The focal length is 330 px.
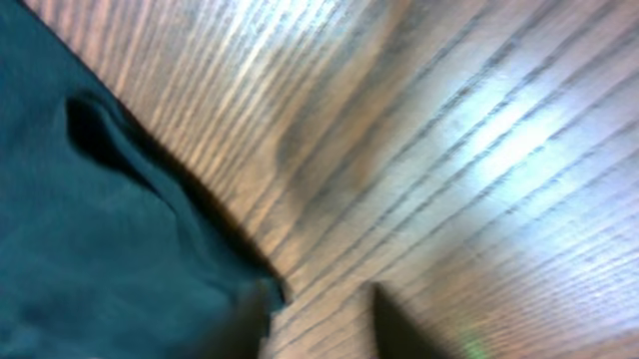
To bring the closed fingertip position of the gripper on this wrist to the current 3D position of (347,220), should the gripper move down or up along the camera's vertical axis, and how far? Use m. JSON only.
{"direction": "up", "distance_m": 0.019}

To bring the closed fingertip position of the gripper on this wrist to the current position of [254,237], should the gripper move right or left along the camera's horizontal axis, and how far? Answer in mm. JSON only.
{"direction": "left", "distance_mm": 25}

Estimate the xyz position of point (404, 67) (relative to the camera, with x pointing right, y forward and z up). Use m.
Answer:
(0.024, 0.087, 0.030)

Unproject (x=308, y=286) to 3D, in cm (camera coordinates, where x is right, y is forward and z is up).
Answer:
(-0.4, 14.5, -4.9)

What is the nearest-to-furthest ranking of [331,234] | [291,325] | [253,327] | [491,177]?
[253,327] → [491,177] → [331,234] → [291,325]

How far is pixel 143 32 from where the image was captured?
9.1 cm

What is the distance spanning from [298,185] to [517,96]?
7.1 cm

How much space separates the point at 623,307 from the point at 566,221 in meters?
0.053

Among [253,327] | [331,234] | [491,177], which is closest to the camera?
[253,327]

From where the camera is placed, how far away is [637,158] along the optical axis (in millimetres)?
92

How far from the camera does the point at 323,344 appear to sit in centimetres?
17.0

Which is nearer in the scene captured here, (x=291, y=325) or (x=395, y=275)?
(x=395, y=275)

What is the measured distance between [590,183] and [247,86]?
0.356 feet

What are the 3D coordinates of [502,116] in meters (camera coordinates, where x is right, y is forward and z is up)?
(0.052, 0.091, 0.017)

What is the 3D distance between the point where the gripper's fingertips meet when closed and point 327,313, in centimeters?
6.7

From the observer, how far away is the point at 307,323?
0.529ft

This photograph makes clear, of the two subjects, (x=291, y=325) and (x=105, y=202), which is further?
(x=291, y=325)

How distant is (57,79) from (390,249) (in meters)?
0.129

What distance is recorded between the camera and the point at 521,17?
0.077 metres

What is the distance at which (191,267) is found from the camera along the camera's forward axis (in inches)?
5.66

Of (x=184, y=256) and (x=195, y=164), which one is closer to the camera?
(x=195, y=164)

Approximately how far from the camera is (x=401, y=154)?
0.102 meters

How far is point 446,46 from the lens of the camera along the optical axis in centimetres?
8.3

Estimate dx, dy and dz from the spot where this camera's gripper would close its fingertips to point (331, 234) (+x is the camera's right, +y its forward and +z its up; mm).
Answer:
(6, 30, 13)

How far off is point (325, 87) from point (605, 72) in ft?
0.233

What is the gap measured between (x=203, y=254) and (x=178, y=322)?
0.189 ft

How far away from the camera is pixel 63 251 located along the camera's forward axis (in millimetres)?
150
